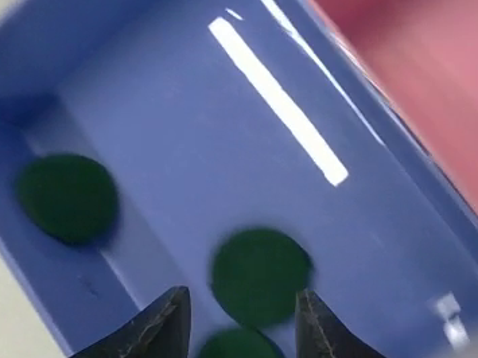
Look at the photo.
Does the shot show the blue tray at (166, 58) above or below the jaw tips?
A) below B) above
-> B
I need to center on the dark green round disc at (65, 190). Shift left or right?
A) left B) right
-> A
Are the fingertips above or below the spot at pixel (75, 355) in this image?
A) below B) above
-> B
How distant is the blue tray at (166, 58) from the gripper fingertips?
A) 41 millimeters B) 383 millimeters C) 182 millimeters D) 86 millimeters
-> C
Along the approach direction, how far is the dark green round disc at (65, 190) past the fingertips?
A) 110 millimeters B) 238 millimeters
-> A
